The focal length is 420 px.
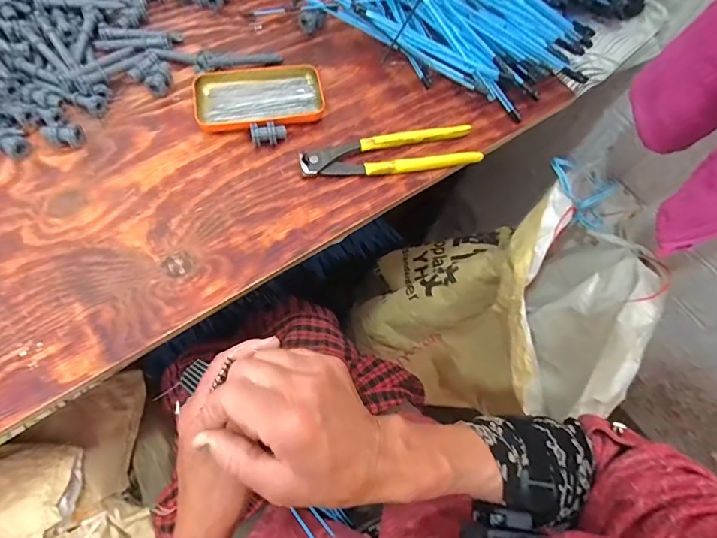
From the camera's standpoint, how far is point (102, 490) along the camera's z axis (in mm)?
650

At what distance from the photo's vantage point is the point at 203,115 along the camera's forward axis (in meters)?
0.469

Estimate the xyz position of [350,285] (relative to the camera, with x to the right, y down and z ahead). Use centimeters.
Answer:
(-2.3, 4.3, 107.2)

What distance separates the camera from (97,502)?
2.130 feet

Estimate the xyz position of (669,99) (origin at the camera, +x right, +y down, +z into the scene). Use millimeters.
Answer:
(335, -184, 476)

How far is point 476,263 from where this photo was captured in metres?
0.682

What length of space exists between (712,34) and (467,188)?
2.413 feet

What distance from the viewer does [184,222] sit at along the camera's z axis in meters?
0.427

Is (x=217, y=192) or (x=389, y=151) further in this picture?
(x=389, y=151)

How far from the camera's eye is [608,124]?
0.777 metres

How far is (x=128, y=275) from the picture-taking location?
39.9 centimetres

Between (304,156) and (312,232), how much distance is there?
0.287 ft

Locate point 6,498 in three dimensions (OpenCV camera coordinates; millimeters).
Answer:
(-455, 296, 517)

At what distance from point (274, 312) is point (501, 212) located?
0.704m

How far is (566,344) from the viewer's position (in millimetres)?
701

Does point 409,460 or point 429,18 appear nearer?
point 409,460

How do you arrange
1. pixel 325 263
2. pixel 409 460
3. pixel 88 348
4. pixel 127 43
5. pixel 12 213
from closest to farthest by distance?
pixel 409 460 < pixel 88 348 < pixel 12 213 < pixel 127 43 < pixel 325 263

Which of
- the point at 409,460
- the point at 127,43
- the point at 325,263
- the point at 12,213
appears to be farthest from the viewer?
the point at 325,263

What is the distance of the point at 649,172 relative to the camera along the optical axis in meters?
0.748

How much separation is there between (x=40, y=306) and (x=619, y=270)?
0.713m

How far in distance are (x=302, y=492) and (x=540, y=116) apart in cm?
50.8

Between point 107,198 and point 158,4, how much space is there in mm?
304
